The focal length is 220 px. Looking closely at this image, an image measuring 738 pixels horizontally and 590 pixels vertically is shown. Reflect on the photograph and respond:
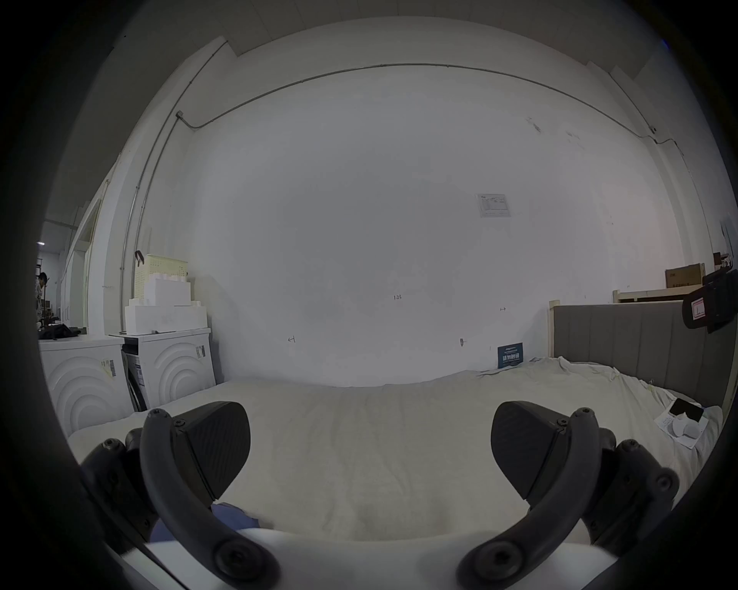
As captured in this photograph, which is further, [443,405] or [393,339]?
[393,339]

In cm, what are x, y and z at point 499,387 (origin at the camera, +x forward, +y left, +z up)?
(78.5, -56.5, -40.1)

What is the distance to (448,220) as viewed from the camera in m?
1.18

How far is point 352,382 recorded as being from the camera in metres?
1.18

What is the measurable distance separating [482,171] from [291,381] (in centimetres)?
182.6

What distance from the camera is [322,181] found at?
127.6 cm

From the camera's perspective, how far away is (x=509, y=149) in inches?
44.98

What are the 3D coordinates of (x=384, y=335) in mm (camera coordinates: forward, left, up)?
(1181, -83, -217)

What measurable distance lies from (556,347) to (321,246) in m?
1.52

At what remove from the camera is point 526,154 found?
3.688 feet

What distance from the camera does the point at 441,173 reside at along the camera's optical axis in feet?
3.91

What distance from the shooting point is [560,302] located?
41.74 inches

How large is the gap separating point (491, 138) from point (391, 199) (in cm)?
95.8

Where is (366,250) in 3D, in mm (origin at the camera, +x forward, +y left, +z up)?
(1220, 16, 258)

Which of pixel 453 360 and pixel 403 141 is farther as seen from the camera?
pixel 403 141

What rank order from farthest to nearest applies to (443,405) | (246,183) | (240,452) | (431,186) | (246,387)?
1. (246,183)
2. (431,186)
3. (246,387)
4. (443,405)
5. (240,452)

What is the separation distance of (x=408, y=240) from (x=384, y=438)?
0.99 meters

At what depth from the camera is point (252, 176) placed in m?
1.35

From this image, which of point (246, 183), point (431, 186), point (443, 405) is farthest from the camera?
point (246, 183)

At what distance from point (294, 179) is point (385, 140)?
26.77 inches

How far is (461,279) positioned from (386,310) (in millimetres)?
454

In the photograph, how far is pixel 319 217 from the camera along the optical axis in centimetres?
126.4

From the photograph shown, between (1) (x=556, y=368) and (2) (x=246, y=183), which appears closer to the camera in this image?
(1) (x=556, y=368)
